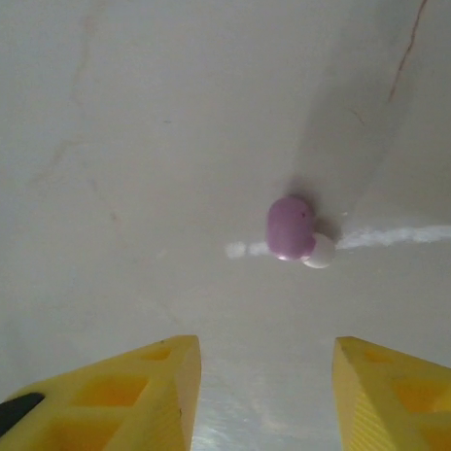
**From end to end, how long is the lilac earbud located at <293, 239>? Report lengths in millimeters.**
25

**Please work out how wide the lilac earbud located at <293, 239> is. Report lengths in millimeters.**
16

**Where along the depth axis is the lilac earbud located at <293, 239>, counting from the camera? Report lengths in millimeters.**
123

